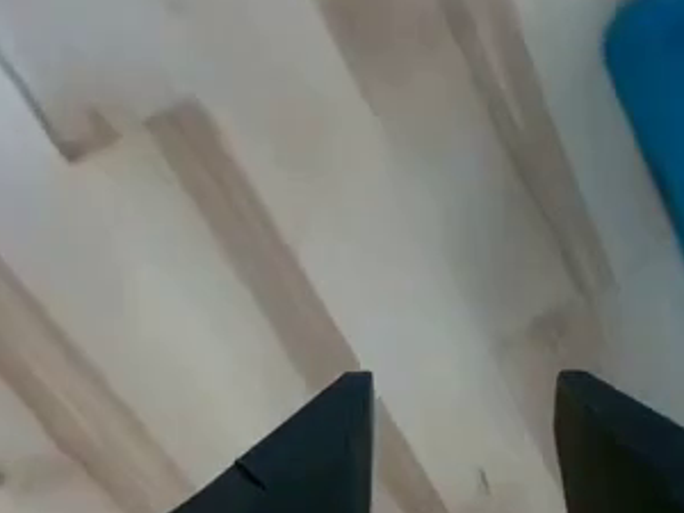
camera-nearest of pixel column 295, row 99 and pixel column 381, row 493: Pixel column 295, row 99.
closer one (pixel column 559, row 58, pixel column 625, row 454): Pixel column 625, row 454.
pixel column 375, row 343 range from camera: 266 mm.
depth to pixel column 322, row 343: 262 mm.
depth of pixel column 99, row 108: 228 mm.
